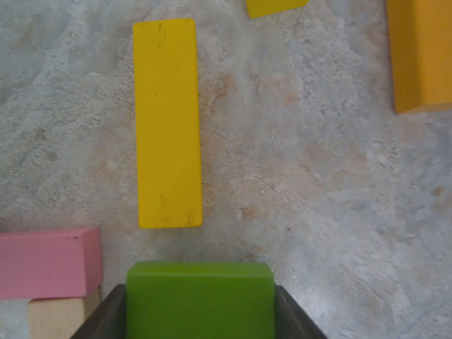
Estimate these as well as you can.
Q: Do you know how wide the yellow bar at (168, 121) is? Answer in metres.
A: Roughly 0.029 metres.
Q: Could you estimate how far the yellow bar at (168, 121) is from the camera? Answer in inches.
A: Roughly 3.8 inches.
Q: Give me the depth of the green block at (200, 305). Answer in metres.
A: Somewhere near 0.082 metres.
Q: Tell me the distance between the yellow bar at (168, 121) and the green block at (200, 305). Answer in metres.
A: That's roughly 0.072 metres.
